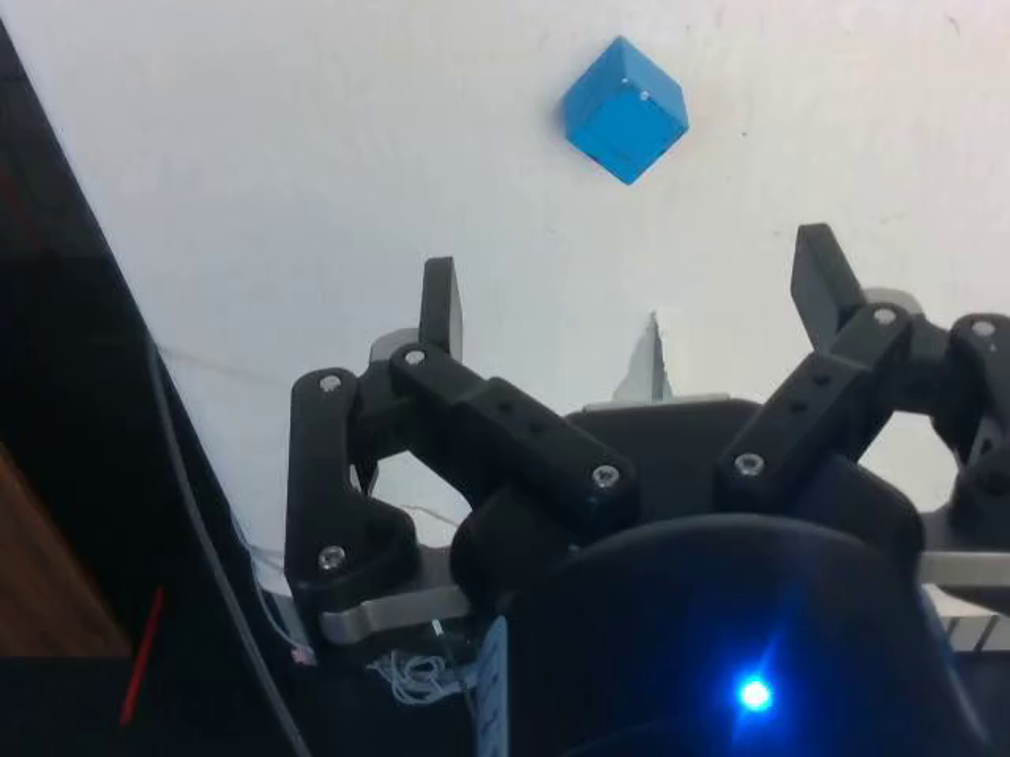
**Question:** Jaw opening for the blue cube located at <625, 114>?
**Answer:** The width of the blue cube located at <625, 114> is 6.6 cm.

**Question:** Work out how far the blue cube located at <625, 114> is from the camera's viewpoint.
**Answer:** Seen from the camera, the blue cube located at <625, 114> lies at a depth of 52.2 cm.

